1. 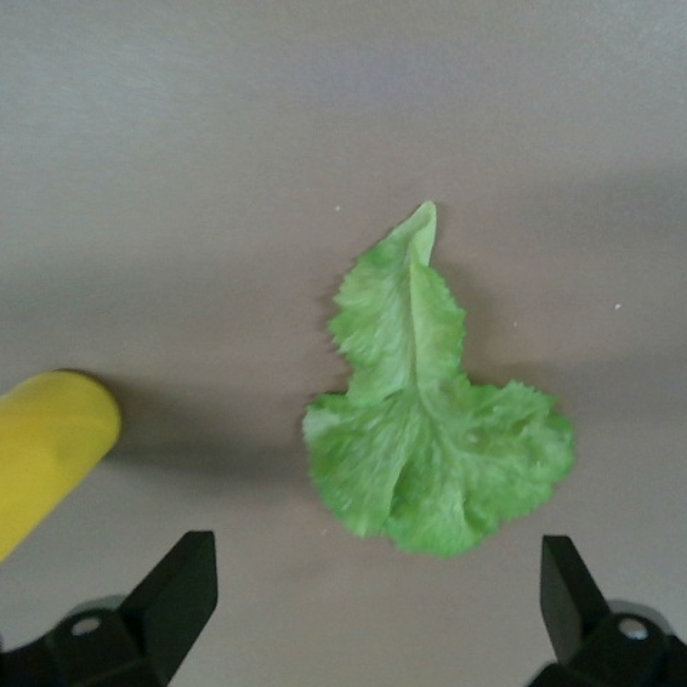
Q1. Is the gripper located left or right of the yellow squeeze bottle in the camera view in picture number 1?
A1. Right.

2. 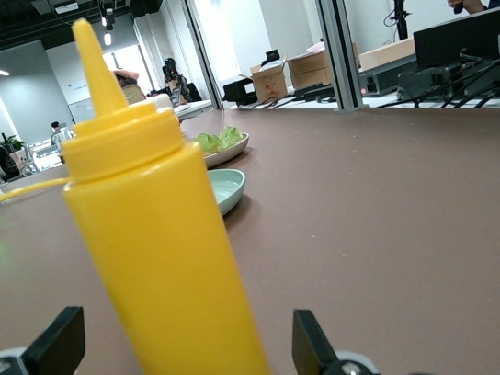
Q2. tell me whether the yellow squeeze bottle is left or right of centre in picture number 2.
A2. Left.

